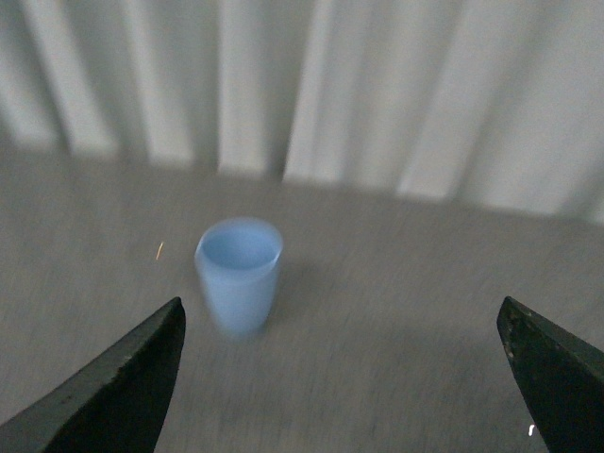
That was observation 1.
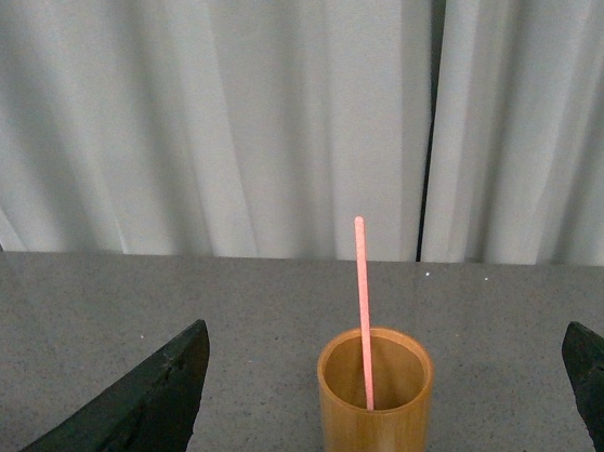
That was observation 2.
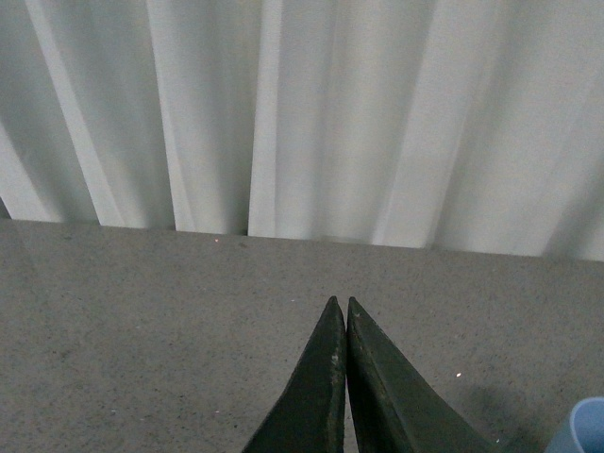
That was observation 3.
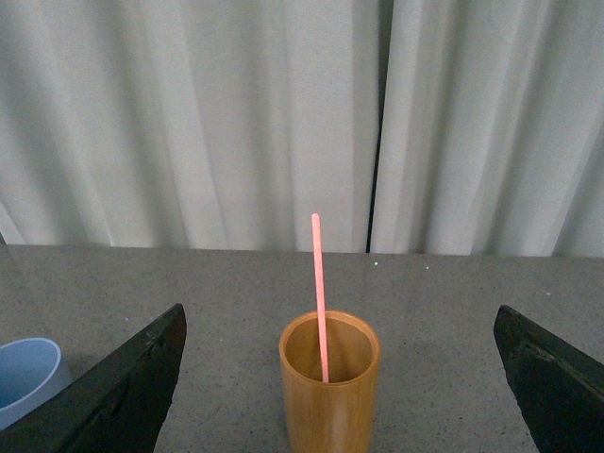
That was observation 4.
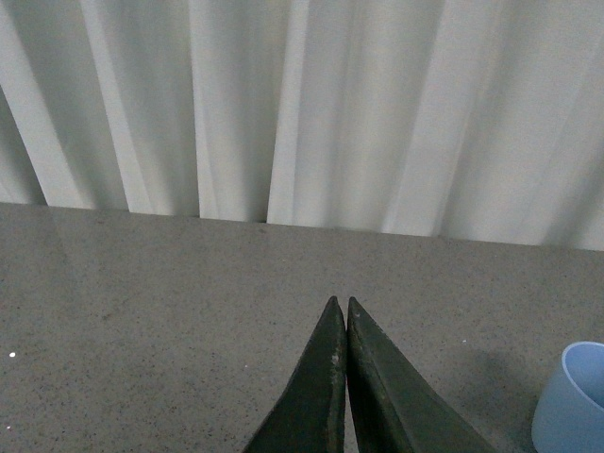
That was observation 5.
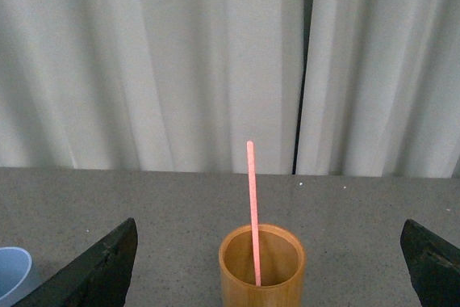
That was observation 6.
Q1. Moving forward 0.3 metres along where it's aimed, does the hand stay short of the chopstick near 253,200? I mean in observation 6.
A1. No

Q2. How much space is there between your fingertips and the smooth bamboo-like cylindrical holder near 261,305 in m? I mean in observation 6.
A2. 0.204 metres

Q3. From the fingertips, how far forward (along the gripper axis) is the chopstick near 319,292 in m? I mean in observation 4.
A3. 0.171 metres

